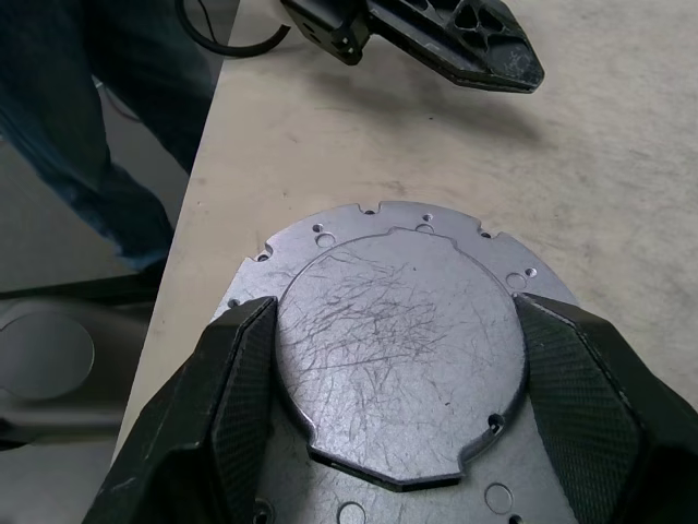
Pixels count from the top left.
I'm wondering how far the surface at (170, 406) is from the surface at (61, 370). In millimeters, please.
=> roughly 291 mm
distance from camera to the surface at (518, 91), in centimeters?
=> I'd say 16.7 cm.
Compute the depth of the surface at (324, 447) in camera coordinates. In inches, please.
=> Roughly 3.2 in.
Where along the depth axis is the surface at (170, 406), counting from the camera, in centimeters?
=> Maybe 6.4 cm.
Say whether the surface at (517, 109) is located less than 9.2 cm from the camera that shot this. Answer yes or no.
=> no
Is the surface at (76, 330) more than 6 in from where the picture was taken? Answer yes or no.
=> yes
